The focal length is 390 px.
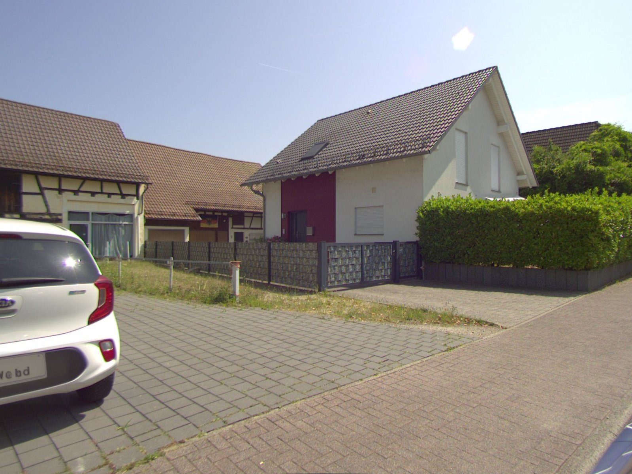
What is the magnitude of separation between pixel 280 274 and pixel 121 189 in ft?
48.2

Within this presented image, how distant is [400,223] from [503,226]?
385cm

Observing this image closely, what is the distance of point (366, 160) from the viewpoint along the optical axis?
1452 cm

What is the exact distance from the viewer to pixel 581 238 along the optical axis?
1023 centimetres

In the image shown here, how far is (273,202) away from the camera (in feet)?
66.2

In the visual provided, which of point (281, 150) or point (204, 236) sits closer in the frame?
point (281, 150)

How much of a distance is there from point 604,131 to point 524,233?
20.7 metres

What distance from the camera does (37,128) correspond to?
21379mm

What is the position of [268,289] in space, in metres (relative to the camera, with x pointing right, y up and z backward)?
(-1.34, -1.43, -11.11)

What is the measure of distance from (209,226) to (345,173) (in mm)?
16283

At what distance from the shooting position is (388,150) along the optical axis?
47.1 ft

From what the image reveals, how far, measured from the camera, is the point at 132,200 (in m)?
22.9

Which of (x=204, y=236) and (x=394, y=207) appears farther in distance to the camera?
(x=204, y=236)

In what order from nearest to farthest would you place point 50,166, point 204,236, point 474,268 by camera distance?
point 474,268
point 50,166
point 204,236

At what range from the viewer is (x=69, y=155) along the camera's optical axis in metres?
21.3

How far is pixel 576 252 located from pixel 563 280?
823mm

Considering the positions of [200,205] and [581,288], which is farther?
[200,205]

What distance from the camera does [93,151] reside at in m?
22.6

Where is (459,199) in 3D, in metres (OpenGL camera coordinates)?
(4.88, 1.23, -13.25)

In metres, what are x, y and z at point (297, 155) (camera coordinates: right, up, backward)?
(-0.93, 3.99, -19.91)

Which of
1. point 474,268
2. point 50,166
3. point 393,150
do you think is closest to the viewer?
point 474,268

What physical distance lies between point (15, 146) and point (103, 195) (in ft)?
14.2

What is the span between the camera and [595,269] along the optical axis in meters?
10.4
